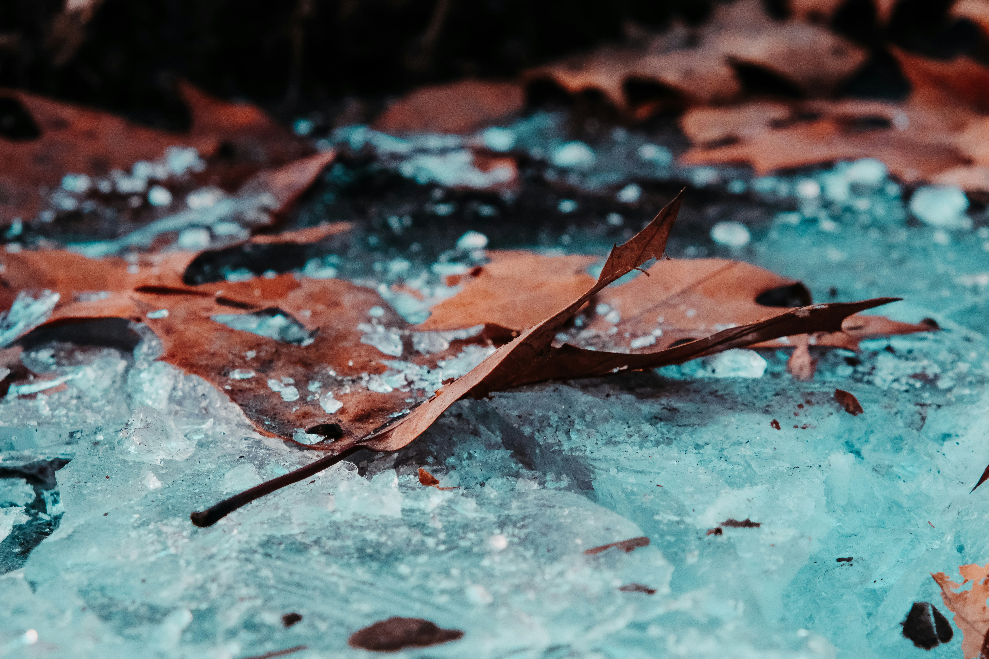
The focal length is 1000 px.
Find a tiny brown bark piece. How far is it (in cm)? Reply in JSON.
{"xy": [401, 634], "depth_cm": 15.9}
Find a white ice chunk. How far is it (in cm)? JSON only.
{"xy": [267, 326], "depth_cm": 22.7}
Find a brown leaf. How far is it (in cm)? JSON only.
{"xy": [553, 359], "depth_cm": 19.1}
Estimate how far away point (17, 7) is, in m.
0.34
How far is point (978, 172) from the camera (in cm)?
31.7
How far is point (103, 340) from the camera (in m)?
0.23
